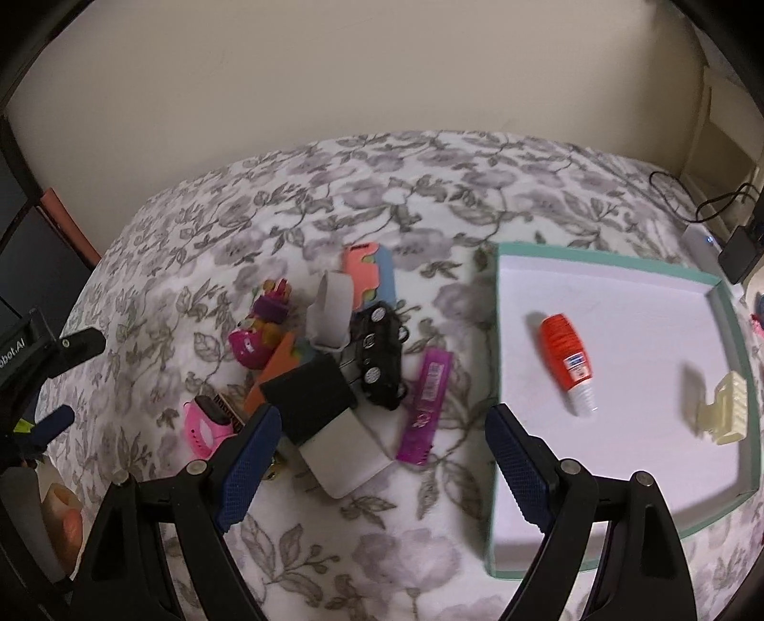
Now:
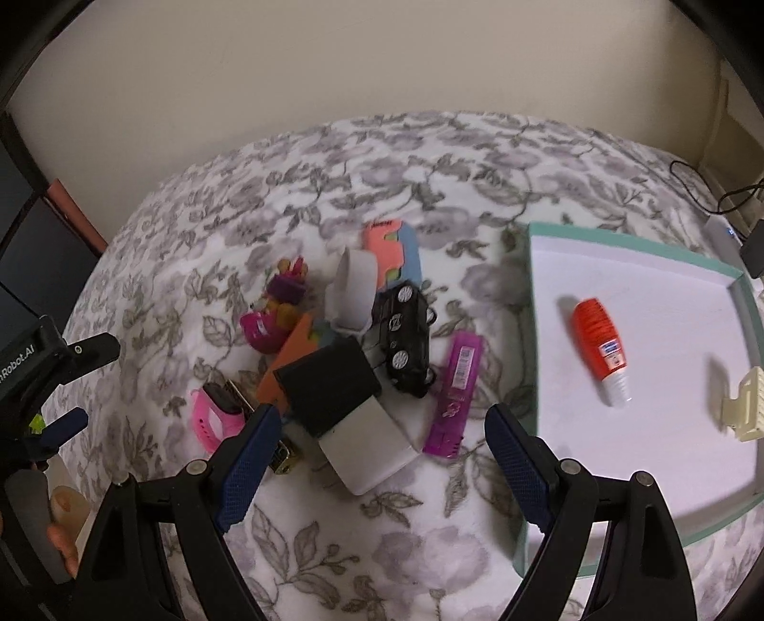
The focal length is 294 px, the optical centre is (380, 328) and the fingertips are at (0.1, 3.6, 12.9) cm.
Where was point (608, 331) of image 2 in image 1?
[573, 345]
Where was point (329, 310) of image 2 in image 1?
[309, 329]
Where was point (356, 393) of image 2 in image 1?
[344, 399]
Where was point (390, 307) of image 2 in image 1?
[365, 326]
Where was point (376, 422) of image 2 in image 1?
[352, 432]
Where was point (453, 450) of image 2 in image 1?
[423, 457]
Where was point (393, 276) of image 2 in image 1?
[369, 297]
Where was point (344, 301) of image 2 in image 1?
[323, 321]
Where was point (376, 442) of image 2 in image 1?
[353, 450]
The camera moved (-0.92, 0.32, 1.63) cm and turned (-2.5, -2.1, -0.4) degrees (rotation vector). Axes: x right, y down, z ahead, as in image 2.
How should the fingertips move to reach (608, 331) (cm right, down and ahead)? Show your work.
Same point in image 1: (573, 345)
Lens distortion: too large to triangulate
Estimated depth ~ 14.5 cm
Right of the camera ~ 14.5 cm
Down from the camera ~ 0.2 cm
From the fingertips = (right, down, depth) - fingertips = (14.5, 0.2, 14.5) - (0.1, 3.6, 12.9) = (14.4, -3.4, 1.6) cm
If I closed now, would that point be between the fingertips? no
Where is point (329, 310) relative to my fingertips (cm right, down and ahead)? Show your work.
Same point in image 1: (309, 329)
Lens distortion: small
Without the rotation = (309, 329) rotated by (2.5, 2.1, 0.4) degrees = (320, 316)
Disparity in x = 320 - 329 = -9 px, too small to triangulate
Estimated depth ~ 19.3 cm
Right of the camera = (x - centre x) * depth / focal length = (329 - 380) * 19.3 / 294 = -3.3 cm
Down from the camera = (y - centre y) * depth / focal length = (310 - 328) * 19.3 / 294 = -1.2 cm
From the fingertips = (right, down, depth) - fingertips = (-3.3, -1.2, 19.3) - (0.1, 3.6, 12.9) = (-3.4, -4.8, 6.4) cm
If I closed now, would that point be between the fingertips? no
